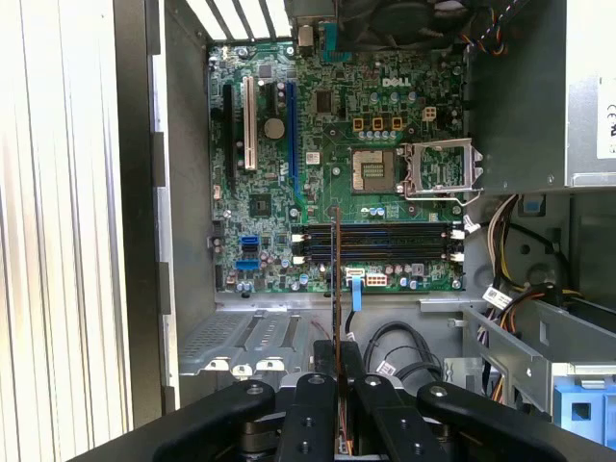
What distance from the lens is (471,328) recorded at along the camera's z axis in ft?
1.158

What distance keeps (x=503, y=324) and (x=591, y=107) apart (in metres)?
0.202

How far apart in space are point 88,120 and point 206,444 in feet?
1.302

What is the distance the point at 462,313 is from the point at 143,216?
1.005ft

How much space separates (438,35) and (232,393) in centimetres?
29.4

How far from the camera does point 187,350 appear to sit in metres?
0.274

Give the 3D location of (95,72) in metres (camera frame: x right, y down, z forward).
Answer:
(-0.218, -0.166, 0.385)

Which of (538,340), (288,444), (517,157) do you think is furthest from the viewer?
(538,340)

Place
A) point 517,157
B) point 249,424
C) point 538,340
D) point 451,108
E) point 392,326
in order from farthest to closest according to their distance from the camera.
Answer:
point 392,326 → point 451,108 → point 538,340 → point 517,157 → point 249,424

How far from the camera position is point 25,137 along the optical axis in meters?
0.395

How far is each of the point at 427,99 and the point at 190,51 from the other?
221mm

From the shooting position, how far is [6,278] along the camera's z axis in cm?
40.7

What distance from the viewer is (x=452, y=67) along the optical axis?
1.173ft

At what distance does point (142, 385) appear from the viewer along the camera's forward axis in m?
0.229

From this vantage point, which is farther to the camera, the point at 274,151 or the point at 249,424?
the point at 274,151

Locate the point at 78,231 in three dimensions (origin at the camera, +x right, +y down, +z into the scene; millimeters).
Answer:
(-242, -4, 397)

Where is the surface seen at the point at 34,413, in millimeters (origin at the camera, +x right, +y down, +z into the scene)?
(-301, 195, 412)

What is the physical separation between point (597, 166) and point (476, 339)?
0.595 feet

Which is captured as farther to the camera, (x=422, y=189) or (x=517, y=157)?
(x=422, y=189)

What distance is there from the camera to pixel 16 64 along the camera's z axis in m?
0.390

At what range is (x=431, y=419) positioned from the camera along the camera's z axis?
10.3 cm

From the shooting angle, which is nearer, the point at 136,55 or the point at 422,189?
the point at 136,55

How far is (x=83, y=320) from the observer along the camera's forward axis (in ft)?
1.321
